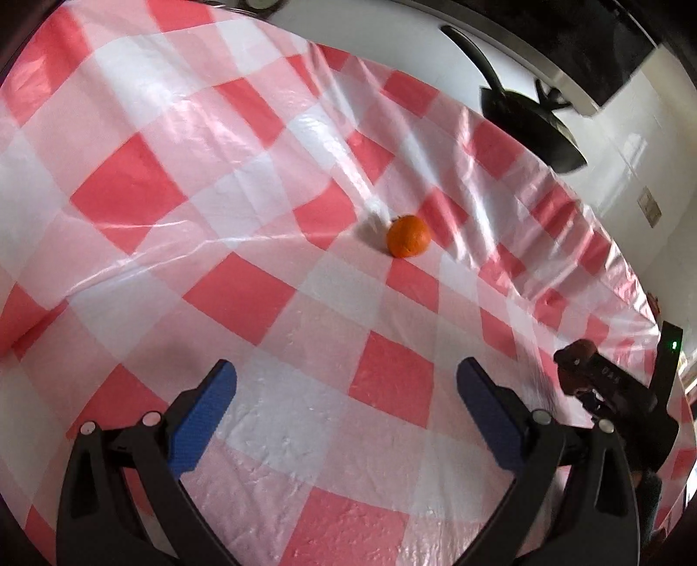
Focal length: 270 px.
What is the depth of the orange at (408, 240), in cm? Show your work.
Real size ≈ 3.8 cm
Endpoints: (403, 216), (412, 255)
Size in the image = √((412 − 403)² + (255 − 216)²) = 40 px
Distance from the camera = focal length × real size ÷ size in the image = 270 × 3.8 ÷ 40 = 25.6 cm
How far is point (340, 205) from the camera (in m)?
0.229
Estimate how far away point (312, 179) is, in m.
0.197
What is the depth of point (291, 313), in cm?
16.9
